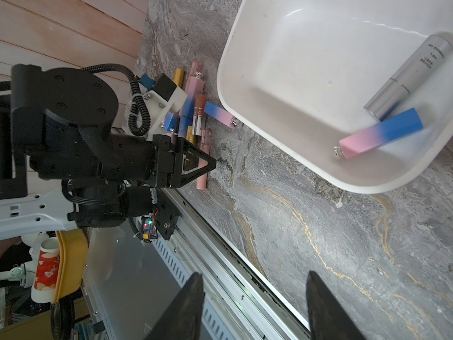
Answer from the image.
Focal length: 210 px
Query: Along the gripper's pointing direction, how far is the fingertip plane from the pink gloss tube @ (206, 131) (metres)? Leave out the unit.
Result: 0.291
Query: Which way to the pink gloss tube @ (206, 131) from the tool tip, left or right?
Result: left
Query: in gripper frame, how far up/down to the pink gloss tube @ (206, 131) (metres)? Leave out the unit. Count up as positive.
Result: -0.026
